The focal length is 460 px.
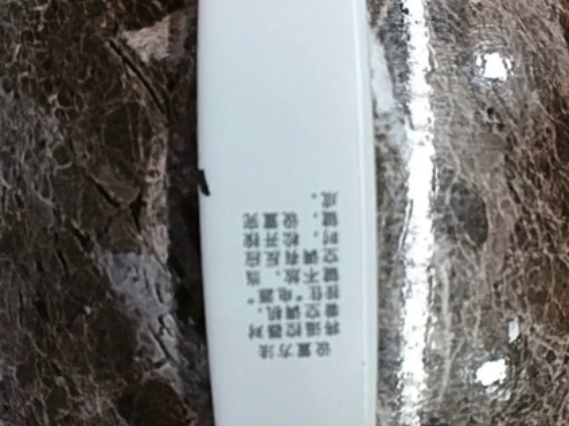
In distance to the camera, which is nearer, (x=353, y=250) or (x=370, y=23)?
(x=353, y=250)

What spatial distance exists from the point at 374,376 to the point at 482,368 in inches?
1.79

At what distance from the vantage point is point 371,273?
72 millimetres

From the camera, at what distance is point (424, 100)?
3.83 inches

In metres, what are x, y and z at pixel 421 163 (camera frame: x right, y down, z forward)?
(0.030, -0.011, 0.098)

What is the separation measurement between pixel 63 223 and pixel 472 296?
95 mm

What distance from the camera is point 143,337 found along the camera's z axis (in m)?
0.097

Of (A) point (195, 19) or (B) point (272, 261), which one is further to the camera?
(A) point (195, 19)

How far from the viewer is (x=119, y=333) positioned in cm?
9.7

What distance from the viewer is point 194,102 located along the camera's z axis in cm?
9.5

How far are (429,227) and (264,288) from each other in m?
0.046

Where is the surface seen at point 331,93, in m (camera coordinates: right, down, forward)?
(0.007, -0.019, 0.070)

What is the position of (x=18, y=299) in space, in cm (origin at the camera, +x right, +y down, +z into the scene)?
(-6.3, 2.0, 9.6)

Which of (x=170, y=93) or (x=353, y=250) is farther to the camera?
(x=170, y=93)

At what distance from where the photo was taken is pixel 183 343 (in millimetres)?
98

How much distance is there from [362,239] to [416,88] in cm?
4.5

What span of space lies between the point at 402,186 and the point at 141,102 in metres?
0.059

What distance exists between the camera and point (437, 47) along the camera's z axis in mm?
97

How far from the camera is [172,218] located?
0.096 m

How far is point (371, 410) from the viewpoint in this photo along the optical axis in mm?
72

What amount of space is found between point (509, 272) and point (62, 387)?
11.1 centimetres
